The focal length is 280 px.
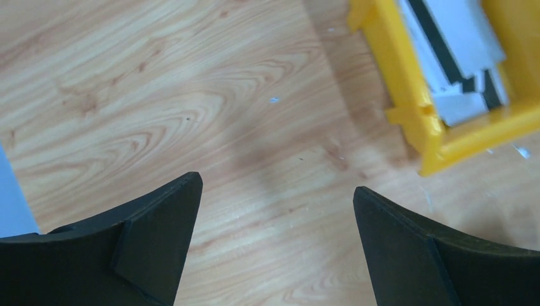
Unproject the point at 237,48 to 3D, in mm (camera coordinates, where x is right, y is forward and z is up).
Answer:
(-36, 261, 102)

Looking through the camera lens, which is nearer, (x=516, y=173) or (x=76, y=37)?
(x=516, y=173)

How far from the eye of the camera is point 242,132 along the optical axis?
0.266 meters

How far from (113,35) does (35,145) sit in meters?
0.142

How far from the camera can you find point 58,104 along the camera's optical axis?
28.0 centimetres

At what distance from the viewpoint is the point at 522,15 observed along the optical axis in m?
0.201

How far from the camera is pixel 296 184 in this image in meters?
0.265

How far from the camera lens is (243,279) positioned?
0.905 feet

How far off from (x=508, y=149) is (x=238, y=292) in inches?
11.39

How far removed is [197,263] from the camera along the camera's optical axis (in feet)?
0.915

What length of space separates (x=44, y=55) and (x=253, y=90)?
21.9 cm

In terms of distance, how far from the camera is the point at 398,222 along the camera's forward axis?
95 millimetres

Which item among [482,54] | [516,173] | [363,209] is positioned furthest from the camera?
[516,173]

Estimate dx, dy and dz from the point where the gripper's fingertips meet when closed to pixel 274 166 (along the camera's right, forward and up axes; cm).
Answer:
(0.1, 11.6, 0.9)

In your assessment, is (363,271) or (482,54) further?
(363,271)

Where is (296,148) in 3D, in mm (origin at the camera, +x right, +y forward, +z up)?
(20, 263, 7)

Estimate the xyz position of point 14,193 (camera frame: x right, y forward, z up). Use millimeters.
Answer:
(-280, 292, -40)

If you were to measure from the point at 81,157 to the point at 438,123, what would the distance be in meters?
0.324

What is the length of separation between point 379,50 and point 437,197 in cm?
14.5

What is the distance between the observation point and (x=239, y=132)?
0.266 metres

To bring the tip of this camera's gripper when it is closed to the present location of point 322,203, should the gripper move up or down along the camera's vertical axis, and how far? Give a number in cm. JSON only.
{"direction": "down", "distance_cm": 2.7}

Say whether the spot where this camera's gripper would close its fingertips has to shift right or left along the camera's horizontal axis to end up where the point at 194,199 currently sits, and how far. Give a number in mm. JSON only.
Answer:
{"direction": "left", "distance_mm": 43}

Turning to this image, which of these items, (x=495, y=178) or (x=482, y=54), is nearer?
(x=482, y=54)

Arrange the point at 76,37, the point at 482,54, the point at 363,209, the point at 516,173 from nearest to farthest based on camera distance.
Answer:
1. the point at 363,209
2. the point at 482,54
3. the point at 516,173
4. the point at 76,37

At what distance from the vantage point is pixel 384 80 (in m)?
0.248

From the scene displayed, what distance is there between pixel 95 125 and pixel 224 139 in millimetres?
135

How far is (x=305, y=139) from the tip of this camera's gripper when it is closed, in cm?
12.1
